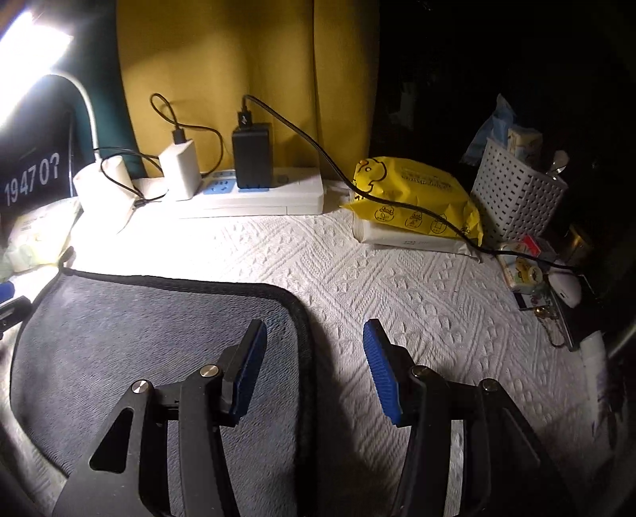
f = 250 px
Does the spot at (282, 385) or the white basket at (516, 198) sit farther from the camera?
The white basket at (516, 198) is the more distant one.
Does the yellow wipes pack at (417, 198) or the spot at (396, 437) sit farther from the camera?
The yellow wipes pack at (417, 198) is the more distant one.
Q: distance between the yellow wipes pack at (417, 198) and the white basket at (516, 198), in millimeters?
134 millimeters
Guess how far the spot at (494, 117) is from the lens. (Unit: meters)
That's 0.198 meters.
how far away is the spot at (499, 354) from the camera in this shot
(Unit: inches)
That's 6.0 inches.
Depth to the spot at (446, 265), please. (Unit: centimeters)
It's 22.6 centimeters away.
